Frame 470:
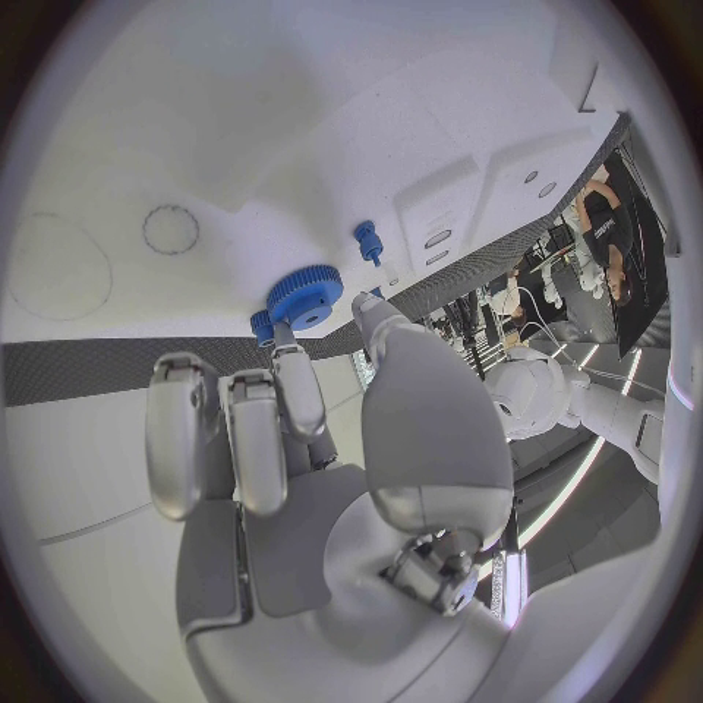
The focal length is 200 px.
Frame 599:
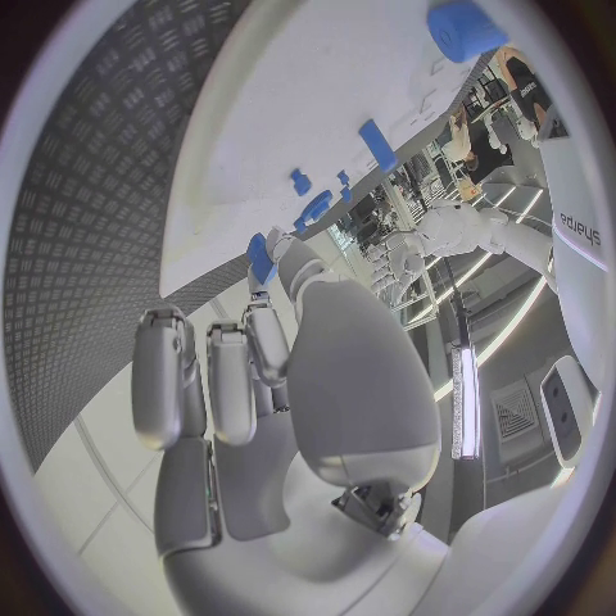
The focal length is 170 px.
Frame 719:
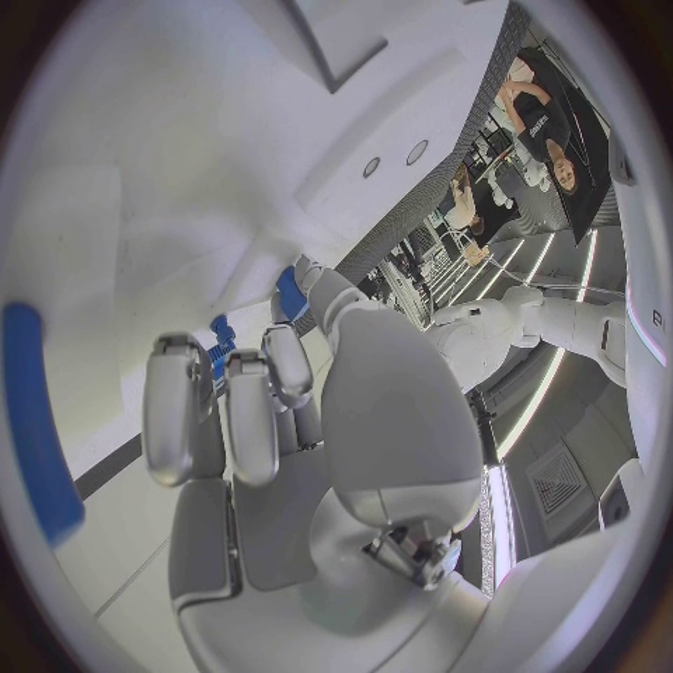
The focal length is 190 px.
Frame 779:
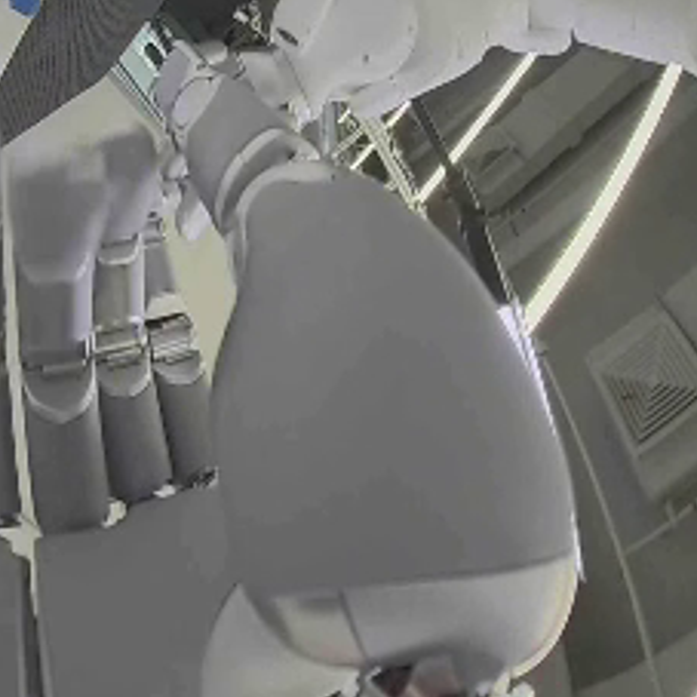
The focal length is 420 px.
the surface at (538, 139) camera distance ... 3328 mm
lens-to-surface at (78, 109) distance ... 989 mm
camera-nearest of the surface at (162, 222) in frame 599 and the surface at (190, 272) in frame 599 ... The surface at (162, 222) in frame 599
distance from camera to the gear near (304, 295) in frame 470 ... 132 mm
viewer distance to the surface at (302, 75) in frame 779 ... 268 mm
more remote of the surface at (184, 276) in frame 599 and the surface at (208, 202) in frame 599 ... The surface at (184, 276) in frame 599
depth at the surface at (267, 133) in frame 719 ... 46 mm
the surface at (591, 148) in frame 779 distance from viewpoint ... 2934 mm
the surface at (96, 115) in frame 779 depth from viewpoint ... 1039 mm
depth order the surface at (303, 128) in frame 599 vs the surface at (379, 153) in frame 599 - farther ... The surface at (379, 153) in frame 599
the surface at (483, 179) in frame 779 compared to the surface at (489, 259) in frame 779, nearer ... The surface at (489, 259) in frame 779
